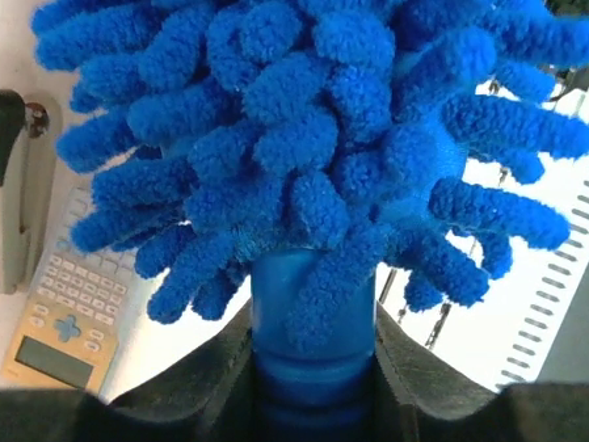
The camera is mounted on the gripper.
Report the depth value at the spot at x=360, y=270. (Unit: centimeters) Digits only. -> 8.3
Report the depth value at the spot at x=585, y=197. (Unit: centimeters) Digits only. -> 37.1
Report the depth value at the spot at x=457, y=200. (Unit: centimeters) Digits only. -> 8.1
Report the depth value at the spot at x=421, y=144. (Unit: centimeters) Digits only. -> 7.5
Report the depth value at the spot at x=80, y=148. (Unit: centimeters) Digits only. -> 9.2
